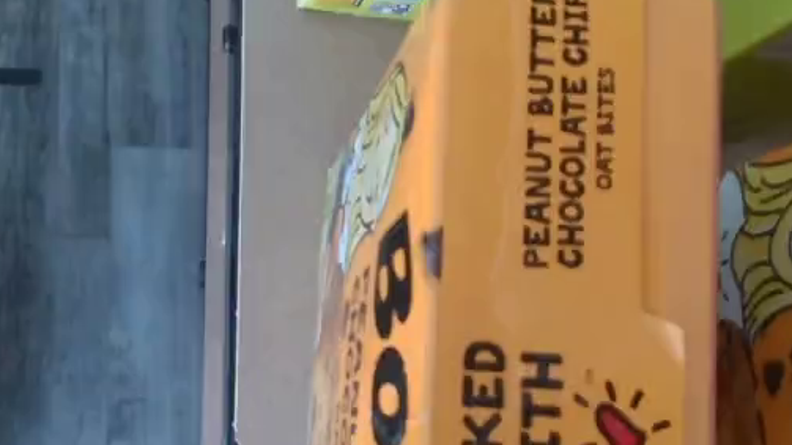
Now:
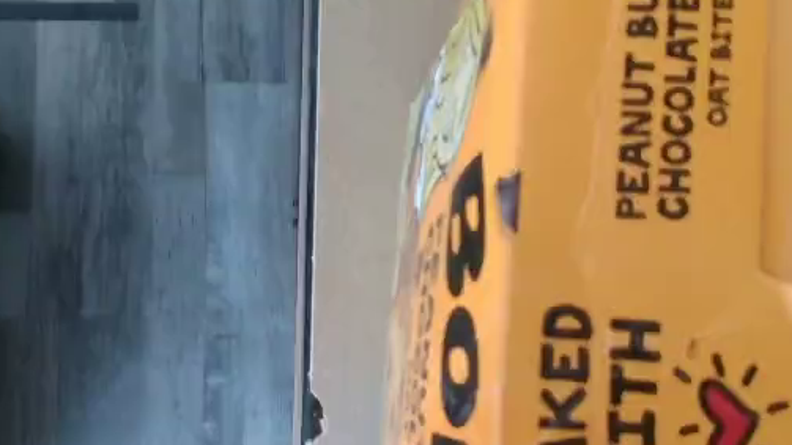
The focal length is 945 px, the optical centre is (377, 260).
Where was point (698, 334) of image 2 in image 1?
[593, 364]
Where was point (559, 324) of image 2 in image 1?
[478, 358]
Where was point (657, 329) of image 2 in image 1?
[559, 360]
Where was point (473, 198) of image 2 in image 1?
[399, 251]
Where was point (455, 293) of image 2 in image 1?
[384, 335]
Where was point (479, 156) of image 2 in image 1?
[405, 213]
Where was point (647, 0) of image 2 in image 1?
[544, 85]
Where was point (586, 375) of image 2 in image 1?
[501, 401]
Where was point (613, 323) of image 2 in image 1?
[523, 356]
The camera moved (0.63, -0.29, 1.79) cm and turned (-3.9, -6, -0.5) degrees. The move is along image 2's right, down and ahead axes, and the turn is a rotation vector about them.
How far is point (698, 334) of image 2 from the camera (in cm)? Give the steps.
Same point in image 1: (593, 364)
Lens distortion: small
Corrected for the turn = (593, 364) rotated by (3.9, 6, 0.5) degrees = (698, 304)
Shift in y = 304 - 334 = -30 px
Pixels from centre = 304 - 260 = 44 px
Depth = (focal length × move down - pixels from centre × move ahead) / shift = (945 × (-0.29) - 44 × 1.79) / (-30) = (-274.05 - 78.76) / (-30) = -352.81 / (-30) = 11.8 cm
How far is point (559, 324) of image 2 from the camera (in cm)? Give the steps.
Same point in image 1: (478, 358)
Lens distortion: small
Corrected for the turn = (478, 358) rotated by (3.9, 6, 0.5) degrees = (578, 296)
Shift in y = 296 - 324 = -28 px
Pixels from centre = 296 - 260 = 36 px
Depth = (focal length × move down - pixels from centre × move ahead) / shift = (945 × (-0.29) - 36 × 1.79) / (-28) = (-274.05 - 64.44) / (-28) = -338.49 / (-28) = 12.1 cm
